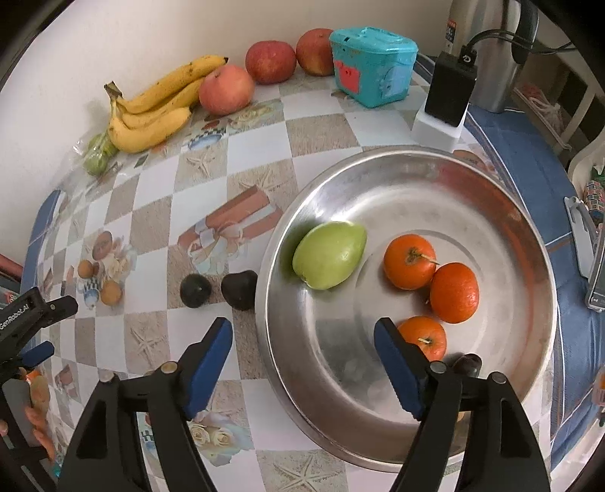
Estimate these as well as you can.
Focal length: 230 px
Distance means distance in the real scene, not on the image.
measured distance the spot at (382, 257) to the spot at (269, 433) = 159 mm
Distance (the spot at (348, 200), the spot at (445, 105)) = 139 mm
larger camera distance the spot at (348, 200) or the spot at (110, 270) = the spot at (110, 270)
the spot at (445, 105) depth estimate = 147 mm
farther one between the spot at (269, 433) and the spot at (403, 126) = the spot at (403, 126)
distance camera to the spot at (292, 458) = 128 mm
